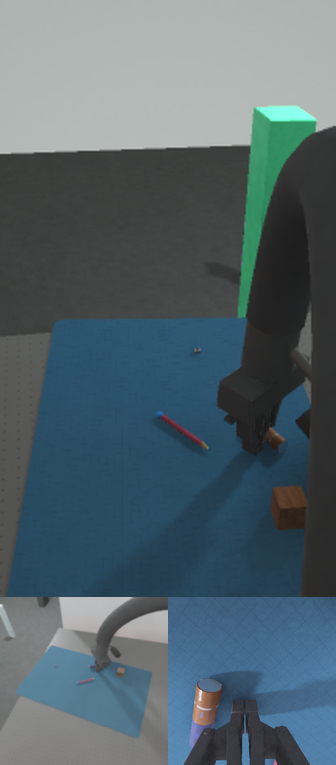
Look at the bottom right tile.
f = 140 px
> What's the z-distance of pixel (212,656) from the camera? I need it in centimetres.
10.0 centimeters
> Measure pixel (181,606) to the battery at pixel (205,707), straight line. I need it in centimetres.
6.6 centimeters
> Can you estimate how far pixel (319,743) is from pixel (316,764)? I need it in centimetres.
4.1 centimeters
